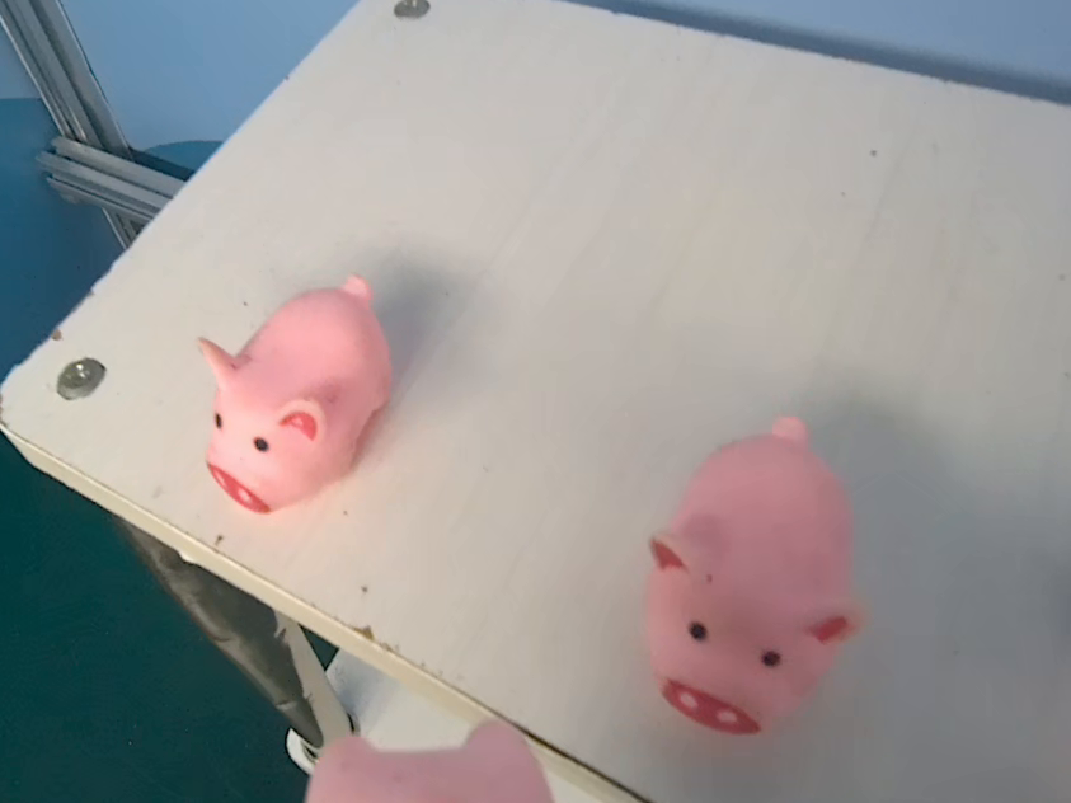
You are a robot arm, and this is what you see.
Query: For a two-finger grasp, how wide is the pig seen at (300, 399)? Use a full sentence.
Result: A grasp on the pig seen at (300, 399) requires a jaw opening of about 0.04 m.
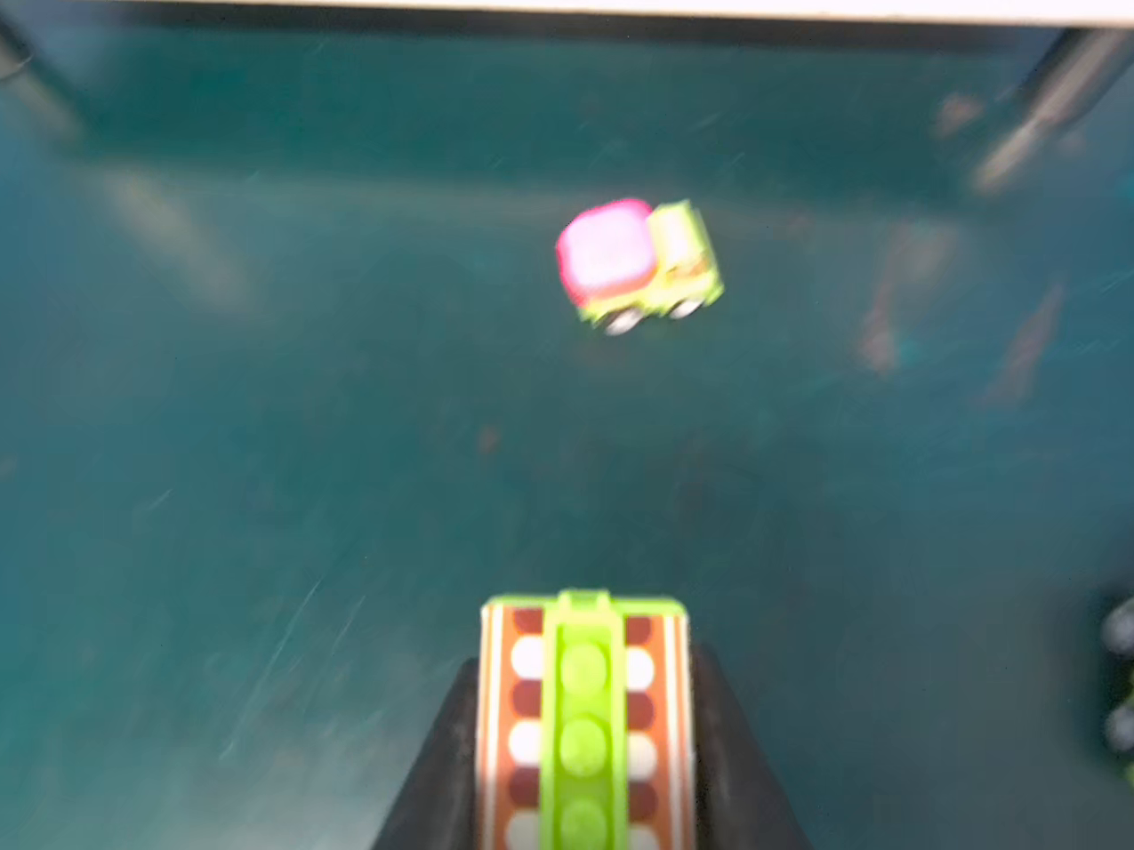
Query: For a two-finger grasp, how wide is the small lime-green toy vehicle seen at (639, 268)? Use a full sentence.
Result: A grasp on the small lime-green toy vehicle seen at (639, 268) requires a jaw opening of about 0.05 m.
